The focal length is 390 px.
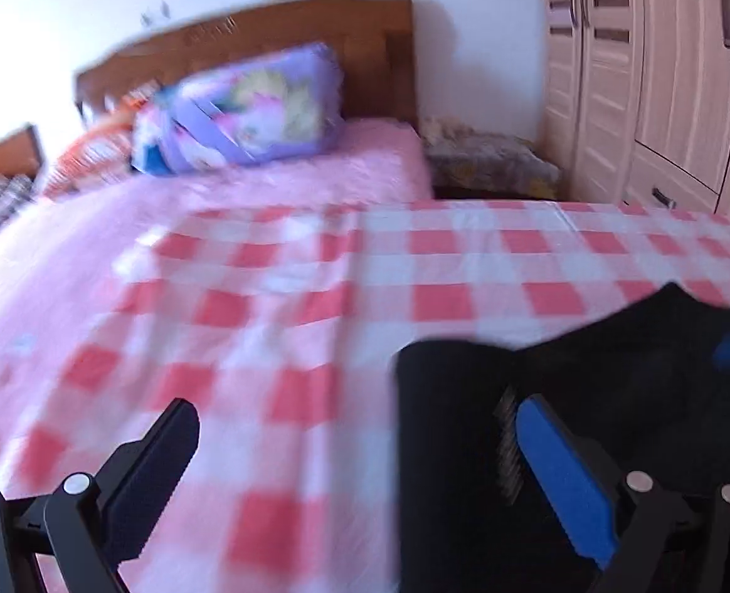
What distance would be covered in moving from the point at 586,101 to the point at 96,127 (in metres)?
1.944

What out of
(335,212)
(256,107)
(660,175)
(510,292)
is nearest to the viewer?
(510,292)

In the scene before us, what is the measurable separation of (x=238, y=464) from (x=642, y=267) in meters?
0.467

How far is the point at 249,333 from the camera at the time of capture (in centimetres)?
34.9

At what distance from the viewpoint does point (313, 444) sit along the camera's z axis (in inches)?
9.81

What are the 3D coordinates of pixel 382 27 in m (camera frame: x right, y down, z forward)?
(0.075, -1.116, 1.327)

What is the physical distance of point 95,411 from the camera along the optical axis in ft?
0.875

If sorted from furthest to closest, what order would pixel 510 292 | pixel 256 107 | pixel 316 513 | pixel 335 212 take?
pixel 256 107 > pixel 335 212 > pixel 510 292 > pixel 316 513

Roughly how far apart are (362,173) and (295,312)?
2.293ft

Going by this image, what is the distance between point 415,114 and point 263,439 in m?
1.626

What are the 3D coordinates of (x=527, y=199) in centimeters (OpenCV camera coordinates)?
(65.6, -39.1, 143.1)

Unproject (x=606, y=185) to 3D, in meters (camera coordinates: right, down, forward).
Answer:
(0.826, -0.378, 1.098)

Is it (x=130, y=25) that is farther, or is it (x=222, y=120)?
(x=130, y=25)

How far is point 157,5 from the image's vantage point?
1319 mm

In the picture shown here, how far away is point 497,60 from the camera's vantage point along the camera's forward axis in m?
1.458

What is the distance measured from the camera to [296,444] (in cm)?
25.1

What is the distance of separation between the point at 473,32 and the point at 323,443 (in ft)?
5.870

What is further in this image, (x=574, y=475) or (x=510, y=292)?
(x=510, y=292)

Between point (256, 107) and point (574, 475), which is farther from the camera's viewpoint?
point (256, 107)

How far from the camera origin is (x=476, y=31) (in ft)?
4.548

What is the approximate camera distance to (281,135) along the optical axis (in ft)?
3.430

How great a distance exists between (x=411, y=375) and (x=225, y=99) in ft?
3.680

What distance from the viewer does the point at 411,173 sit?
1.009 m
